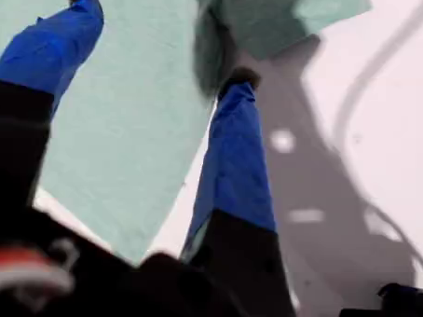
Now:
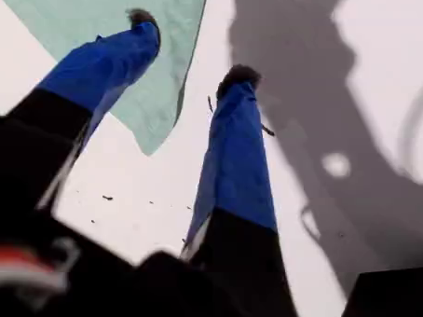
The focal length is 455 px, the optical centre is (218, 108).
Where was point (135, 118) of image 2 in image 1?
[109, 197]
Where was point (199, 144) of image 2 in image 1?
[169, 212]
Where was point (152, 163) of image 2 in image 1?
[129, 235]
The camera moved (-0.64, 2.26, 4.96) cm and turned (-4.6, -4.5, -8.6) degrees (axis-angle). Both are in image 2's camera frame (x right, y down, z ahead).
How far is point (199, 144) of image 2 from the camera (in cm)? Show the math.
Same point in image 1: (169, 212)
Lens distortion: small
Corrected for the turn = (169, 212) rotated by (4.6, 4.5, 8.6) degrees = (193, 168)
Parallax in y = 168 - 144 = 24 px
Pixels from centre = 168 - 108 = 60 px
Depth = (focal length · move down - pixels from centre · move ahead) / parallax = (455 · 2.26 - 60 · 4.96) / 24 = (1028.3 - 297.6) / 24 = 730.7 / 24 = 30.4 cm
